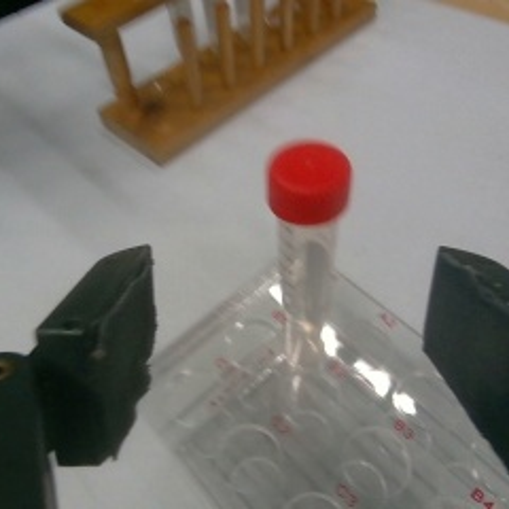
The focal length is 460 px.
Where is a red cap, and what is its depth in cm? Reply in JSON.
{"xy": [310, 168], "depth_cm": 11.0}
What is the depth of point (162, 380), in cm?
13.8
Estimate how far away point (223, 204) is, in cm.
27.9
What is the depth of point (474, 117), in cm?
30.8
